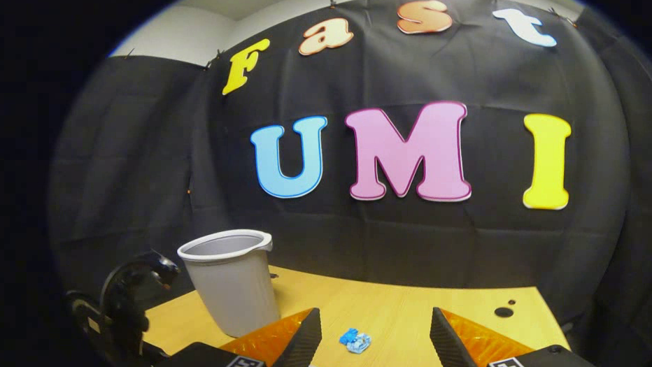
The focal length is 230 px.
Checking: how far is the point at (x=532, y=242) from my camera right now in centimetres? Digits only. 38.1
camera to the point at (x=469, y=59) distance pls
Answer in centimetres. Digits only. 45.5
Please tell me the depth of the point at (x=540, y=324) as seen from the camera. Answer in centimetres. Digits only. 21.5
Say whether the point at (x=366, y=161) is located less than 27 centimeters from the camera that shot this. no
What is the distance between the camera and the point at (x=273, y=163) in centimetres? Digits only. 79.1
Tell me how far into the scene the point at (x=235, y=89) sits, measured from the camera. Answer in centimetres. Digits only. 90.2
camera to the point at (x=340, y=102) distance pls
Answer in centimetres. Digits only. 65.5
